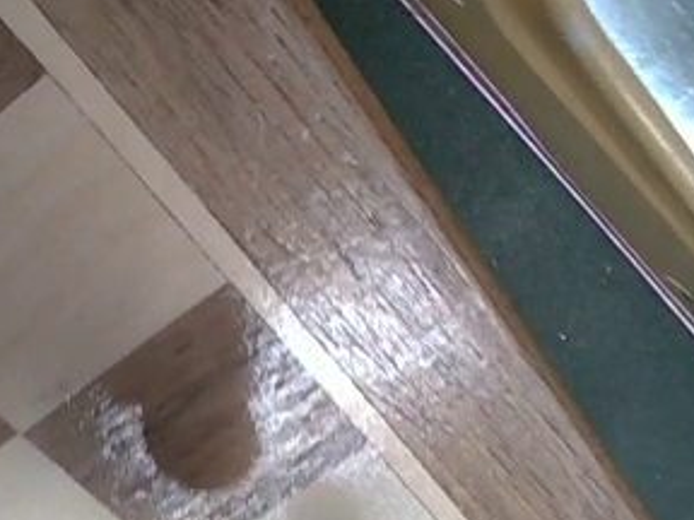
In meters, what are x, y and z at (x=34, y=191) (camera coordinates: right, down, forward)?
(-0.032, -0.007, 0.094)

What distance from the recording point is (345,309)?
0.109m

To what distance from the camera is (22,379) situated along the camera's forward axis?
10.3 cm

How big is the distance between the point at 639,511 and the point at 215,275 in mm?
73

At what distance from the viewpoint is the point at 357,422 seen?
0.380ft

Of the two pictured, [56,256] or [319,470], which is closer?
[56,256]

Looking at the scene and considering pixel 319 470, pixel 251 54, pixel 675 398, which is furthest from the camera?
pixel 675 398

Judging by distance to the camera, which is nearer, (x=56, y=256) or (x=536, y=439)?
(x=56, y=256)

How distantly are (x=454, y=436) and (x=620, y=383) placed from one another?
4.6cm

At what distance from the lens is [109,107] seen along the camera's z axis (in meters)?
0.092

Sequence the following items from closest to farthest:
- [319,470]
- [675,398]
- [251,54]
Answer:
1. [251,54]
2. [319,470]
3. [675,398]

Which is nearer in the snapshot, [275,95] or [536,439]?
[275,95]

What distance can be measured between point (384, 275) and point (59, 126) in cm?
3.9

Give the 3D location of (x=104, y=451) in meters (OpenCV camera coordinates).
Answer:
(-0.029, 0.023, 0.109)

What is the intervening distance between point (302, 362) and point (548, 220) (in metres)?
0.048

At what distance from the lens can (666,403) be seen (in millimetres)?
159

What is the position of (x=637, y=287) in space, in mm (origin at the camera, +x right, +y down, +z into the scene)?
(44, 5, 148)

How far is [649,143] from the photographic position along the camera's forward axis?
72mm

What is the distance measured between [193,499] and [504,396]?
4.1 centimetres

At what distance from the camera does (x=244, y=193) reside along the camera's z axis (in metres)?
0.100

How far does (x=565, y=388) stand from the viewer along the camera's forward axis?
12.4 centimetres

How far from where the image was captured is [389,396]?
11.5 cm

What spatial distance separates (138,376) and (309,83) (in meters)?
0.038
